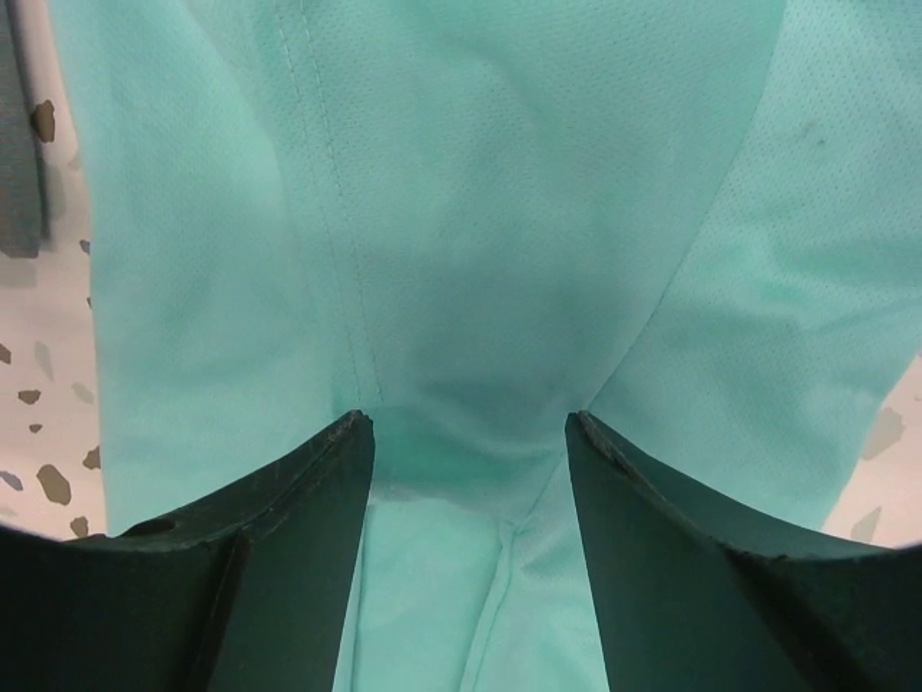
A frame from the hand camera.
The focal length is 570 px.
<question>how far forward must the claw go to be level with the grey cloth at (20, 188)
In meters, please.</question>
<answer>0.066 meters.</answer>
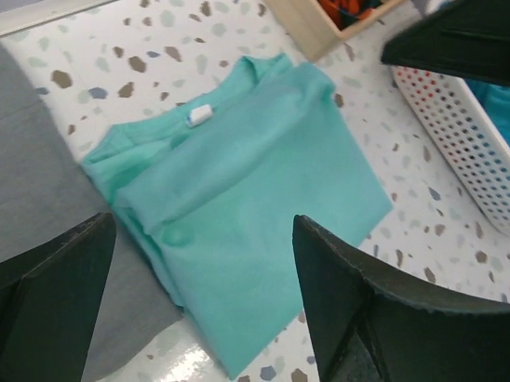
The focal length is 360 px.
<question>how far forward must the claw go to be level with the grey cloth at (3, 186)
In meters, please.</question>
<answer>0.080 meters.</answer>
